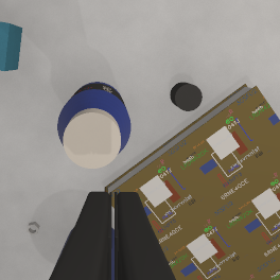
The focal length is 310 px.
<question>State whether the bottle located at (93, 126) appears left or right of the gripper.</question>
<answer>Left</answer>
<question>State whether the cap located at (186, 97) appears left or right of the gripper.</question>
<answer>Right</answer>
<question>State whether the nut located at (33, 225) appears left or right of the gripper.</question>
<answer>Left</answer>
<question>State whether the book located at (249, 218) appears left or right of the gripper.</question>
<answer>Right</answer>
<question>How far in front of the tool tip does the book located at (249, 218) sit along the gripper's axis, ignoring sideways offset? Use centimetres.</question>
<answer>Around 13.4 centimetres</answer>
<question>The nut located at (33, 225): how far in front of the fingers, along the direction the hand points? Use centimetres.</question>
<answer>Around 14.3 centimetres</answer>
